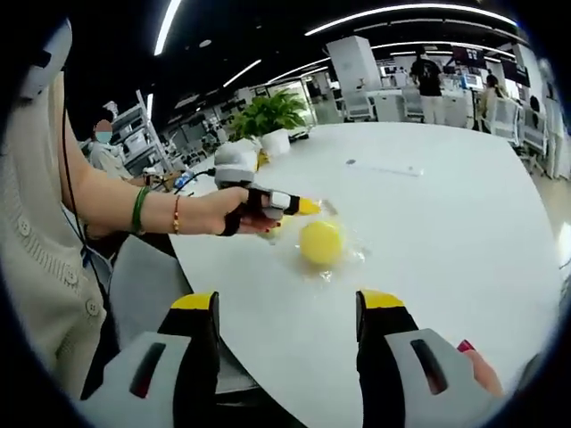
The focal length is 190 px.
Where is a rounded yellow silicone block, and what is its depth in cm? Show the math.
Pixel: (322, 240)
Edge pixels: (322, 220), (322, 264)
Apparent size = 264 - 220 = 44 px
Real size: about 7.1 cm
Depth = focal length * real size / apparent size = 190 * 7.1 / 44 = 30.7 cm
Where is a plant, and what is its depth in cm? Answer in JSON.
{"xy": [268, 115], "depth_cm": 79.9}
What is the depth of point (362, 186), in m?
0.466
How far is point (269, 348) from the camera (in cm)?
21.6
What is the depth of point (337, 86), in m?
4.683
